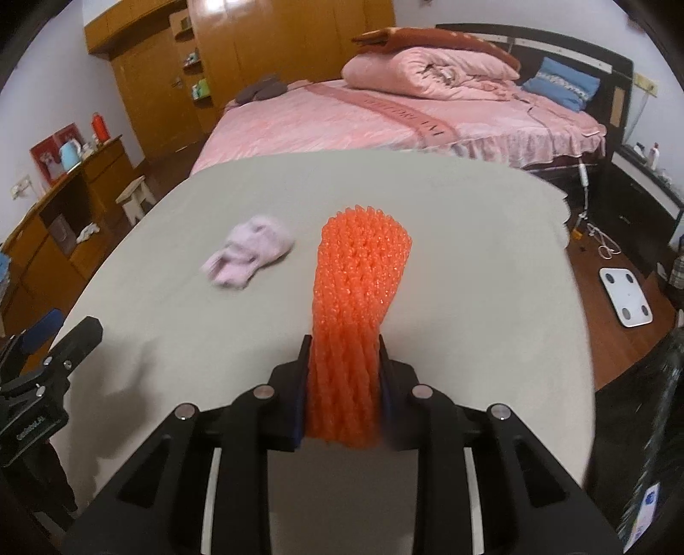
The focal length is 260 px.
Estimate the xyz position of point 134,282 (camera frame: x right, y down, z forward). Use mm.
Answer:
(-232, 3, 225)

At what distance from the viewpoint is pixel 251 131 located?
72.2 cm

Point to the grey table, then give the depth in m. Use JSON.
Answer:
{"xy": [470, 264], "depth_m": 0.183}

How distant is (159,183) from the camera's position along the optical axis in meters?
2.01

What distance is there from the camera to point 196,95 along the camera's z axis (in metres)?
2.10

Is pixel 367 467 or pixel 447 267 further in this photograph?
pixel 447 267

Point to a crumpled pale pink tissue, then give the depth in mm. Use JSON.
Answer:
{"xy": [248, 256], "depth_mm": 193}

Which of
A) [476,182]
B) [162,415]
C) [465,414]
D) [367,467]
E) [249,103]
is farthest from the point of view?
[249,103]

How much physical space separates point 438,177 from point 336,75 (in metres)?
3.10

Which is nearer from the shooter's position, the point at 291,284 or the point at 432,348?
the point at 432,348

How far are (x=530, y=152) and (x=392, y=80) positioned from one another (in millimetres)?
588

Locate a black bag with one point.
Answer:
(641,427)

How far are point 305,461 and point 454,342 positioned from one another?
0.360ft

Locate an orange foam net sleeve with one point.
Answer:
(354, 308)

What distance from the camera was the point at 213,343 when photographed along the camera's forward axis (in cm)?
16.6

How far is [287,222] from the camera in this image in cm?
24.3

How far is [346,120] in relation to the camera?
0.65 m

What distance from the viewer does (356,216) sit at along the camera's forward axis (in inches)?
6.24

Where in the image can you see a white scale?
(625, 296)

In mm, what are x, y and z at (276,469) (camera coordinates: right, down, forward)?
(-35, 100, 109)

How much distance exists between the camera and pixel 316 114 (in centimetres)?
74.1

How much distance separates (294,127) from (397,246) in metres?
0.70
